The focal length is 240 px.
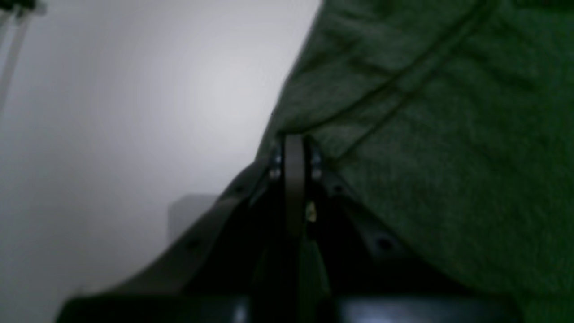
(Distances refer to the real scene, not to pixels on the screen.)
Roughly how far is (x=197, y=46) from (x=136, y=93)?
0.147 ft

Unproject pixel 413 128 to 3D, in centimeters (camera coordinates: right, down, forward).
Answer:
(6.3, -1.9, 12.6)

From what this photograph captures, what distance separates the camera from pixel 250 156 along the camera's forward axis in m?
0.133

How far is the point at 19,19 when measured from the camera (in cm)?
14.3

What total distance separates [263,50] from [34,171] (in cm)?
15.6

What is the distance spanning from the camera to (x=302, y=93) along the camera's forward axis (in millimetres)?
123

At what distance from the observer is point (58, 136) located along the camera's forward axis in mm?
145

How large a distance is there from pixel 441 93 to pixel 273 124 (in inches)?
3.52

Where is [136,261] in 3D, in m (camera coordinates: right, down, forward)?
(-0.092, 0.058, 0.144)

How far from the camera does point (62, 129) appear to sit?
0.144m

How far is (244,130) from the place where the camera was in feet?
0.433

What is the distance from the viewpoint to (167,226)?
14.1 cm

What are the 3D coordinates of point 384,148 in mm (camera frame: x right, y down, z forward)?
(48, -8, 125)

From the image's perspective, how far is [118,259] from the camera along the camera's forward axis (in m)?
0.145

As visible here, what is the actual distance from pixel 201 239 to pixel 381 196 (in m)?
0.094

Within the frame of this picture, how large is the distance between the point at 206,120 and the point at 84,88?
78 millimetres

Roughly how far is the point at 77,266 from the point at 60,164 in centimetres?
6.3

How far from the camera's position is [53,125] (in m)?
0.144
